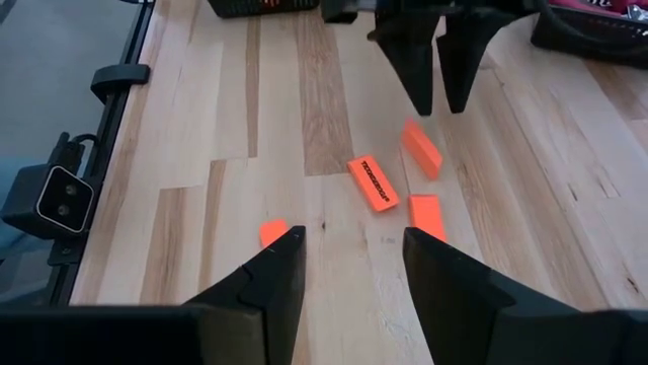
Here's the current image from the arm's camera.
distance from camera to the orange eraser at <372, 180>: 278 millimeters
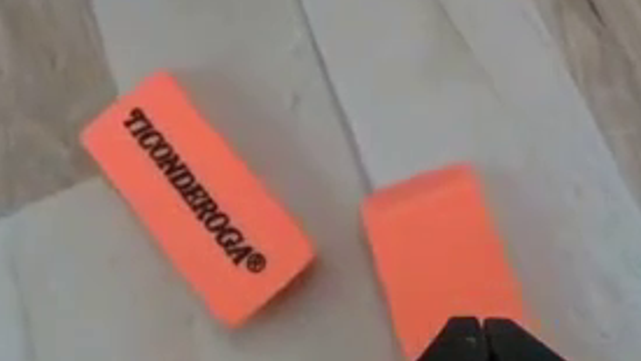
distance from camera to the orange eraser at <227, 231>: 138 millimeters
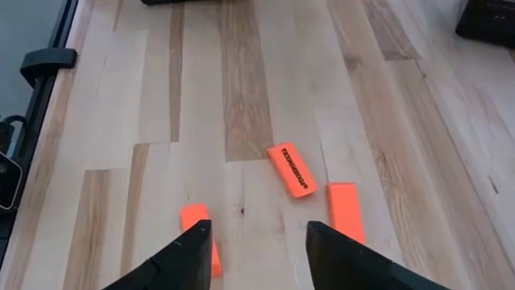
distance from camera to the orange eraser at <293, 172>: 272 millimeters
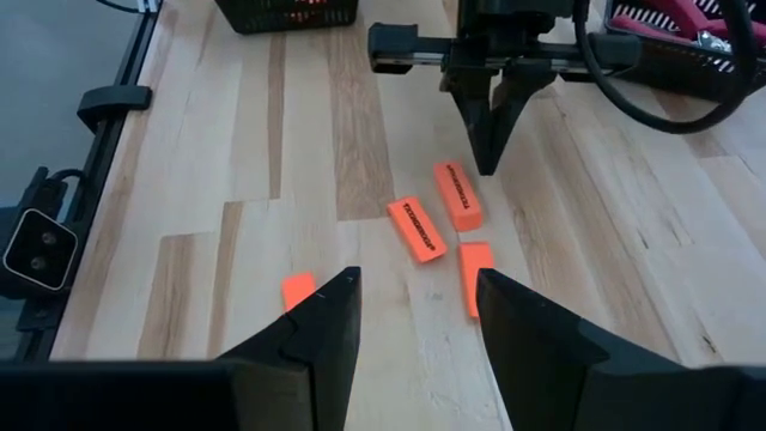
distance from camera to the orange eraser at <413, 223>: 283 millimeters
